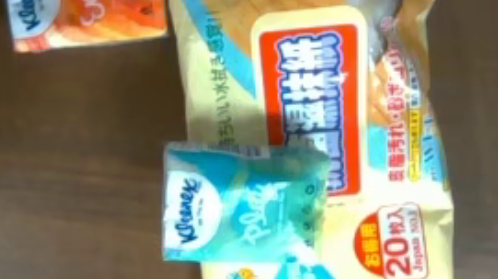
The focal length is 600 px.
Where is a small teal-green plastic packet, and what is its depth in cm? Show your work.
Position in the image: (243, 191)
Endpoints: (164, 201), (324, 206)
Span in the image = √((324 − 164)² + (206 − 201)²) = 160 px
Physical span ≈ 7.2 cm
Depth = focal length × physical span / span in the image = 600 × 7.2 / 160 = 27.0 cm
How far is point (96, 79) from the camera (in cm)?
31.3
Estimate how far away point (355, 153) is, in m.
0.288
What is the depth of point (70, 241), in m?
0.337
